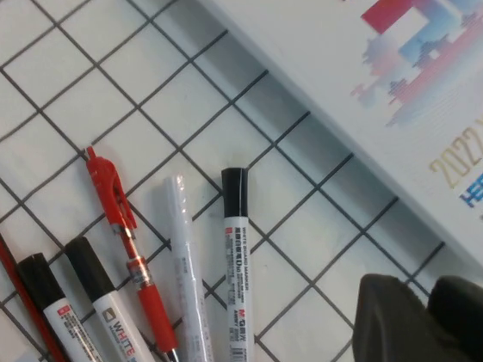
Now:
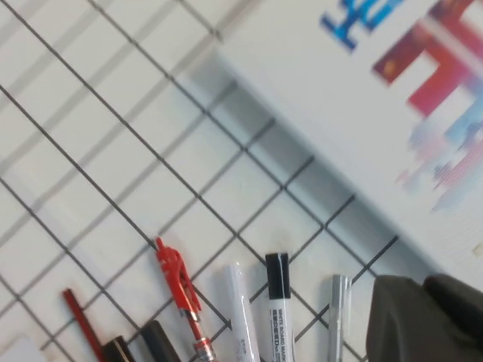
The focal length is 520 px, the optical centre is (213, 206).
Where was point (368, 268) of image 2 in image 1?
[320, 188]
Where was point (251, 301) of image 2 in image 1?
[194, 219]
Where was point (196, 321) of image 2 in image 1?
[131, 238]
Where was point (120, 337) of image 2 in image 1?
[40, 255]
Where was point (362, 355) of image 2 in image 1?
[312, 278]
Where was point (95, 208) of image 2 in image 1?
[17, 113]
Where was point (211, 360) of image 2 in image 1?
[146, 281]
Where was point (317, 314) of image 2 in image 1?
[264, 233]
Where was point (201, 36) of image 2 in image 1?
out of view
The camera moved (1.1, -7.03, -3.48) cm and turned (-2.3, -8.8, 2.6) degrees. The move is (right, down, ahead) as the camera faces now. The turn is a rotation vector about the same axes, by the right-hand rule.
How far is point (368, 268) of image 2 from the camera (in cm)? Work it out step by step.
Match in image 1: (320, 188)
Lens distortion: small
Without the rotation = (320, 188) rotated by (2.3, 8.8, -2.6) degrees = (406, 159)
Shift in y = 159 - 268 = -109 px
Pixels from centre = 159 - 206 = -47 px
Depth = (focal length * move down - pixels from centre * move ahead) / shift = (520 * (-7.03) - (-47) * (-3.48)) / (-109) = (-3655.6 - 163.56) / (-109) = -3819.16 / (-109) = 35.0 cm
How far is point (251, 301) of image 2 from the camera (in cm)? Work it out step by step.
Match in image 1: (194, 219)
Lens distortion: small
Without the rotation = (194, 219) rotated by (2.3, 8.8, -2.6) degrees = (274, 197)
Shift in y = 197 - 301 = -104 px
Pixels from centre = 197 - 206 = -9 px
Depth = (focal length * move down - pixels from centre * move ahead) / shift = (520 * (-7.03) - (-9) * (-3.48)) / (-104) = (-3655.6 - 31.32) / (-104) = -3686.92 / (-104) = 35.5 cm
